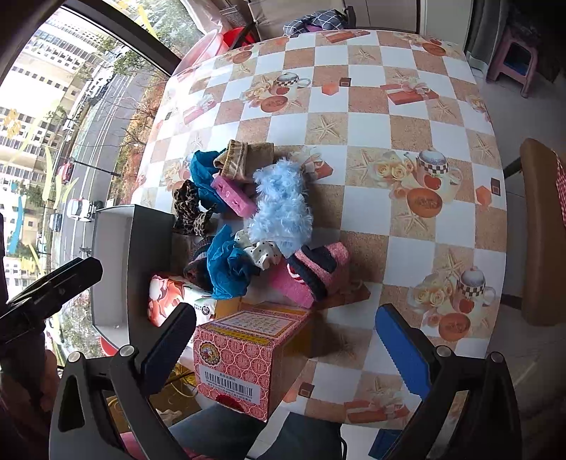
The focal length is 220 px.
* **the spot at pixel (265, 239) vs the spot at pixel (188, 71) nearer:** spot at pixel (265, 239)
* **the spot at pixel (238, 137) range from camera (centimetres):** 35.6
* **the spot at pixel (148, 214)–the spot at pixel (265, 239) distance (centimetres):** 24.1
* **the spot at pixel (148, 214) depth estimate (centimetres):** 32.9
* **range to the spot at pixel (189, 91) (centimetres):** 42.7
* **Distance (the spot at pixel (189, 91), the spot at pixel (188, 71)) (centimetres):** 9.9
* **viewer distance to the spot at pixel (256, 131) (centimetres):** 34.4
